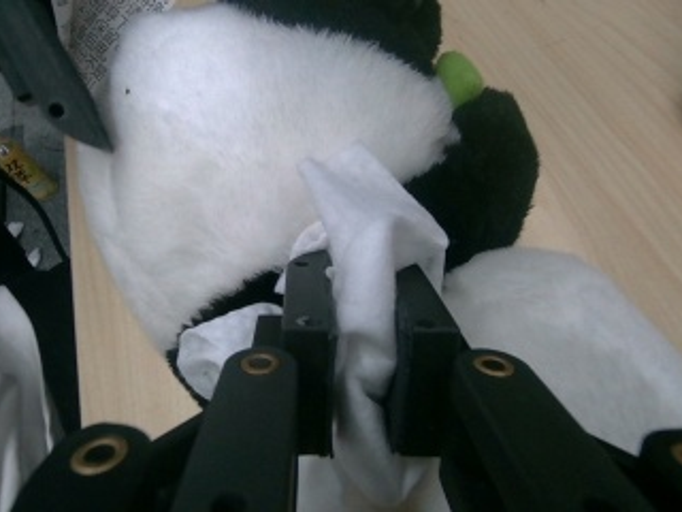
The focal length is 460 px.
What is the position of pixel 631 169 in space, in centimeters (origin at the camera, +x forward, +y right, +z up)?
(25.8, 15.4, 4.6)

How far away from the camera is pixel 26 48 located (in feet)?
0.304

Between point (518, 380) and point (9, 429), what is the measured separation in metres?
0.315

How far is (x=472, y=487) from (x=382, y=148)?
8.4cm

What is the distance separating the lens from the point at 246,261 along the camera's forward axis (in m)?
0.121

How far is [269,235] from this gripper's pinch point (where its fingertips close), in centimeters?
2.3

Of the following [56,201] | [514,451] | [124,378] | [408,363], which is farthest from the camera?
[56,201]

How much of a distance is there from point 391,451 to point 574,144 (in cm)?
24.3

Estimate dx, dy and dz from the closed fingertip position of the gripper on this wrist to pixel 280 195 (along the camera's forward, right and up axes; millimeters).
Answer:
(6, -15, 22)

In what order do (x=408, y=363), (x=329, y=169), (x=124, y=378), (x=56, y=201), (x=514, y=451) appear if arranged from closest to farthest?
(x=514, y=451)
(x=408, y=363)
(x=329, y=169)
(x=124, y=378)
(x=56, y=201)

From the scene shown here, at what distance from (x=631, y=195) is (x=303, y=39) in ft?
0.687

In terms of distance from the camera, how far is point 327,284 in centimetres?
8.7

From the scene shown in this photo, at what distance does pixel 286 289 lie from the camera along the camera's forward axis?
8.4 cm

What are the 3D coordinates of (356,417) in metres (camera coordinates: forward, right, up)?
(0.080, 0.003, -0.028)

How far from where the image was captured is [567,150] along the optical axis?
0.878 ft

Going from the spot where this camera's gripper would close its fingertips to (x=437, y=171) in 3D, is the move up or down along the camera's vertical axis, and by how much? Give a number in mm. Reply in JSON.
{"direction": "up", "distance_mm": 30}

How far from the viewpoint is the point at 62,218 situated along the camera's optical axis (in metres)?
1.110

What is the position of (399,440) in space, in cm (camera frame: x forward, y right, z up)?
(7.8, 1.0, -3.1)

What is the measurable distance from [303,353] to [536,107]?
0.868 feet

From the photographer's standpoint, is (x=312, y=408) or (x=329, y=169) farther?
(x=329, y=169)

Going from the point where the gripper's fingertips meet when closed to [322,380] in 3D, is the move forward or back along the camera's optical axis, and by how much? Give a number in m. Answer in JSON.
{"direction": "back", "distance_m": 0.038}

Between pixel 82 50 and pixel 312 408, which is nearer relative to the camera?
pixel 312 408

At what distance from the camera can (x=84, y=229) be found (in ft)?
0.877

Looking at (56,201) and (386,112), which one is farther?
(56,201)

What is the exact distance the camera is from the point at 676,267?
0.754 feet

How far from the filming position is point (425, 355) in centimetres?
7.4

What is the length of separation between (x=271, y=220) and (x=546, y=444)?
8.1 cm
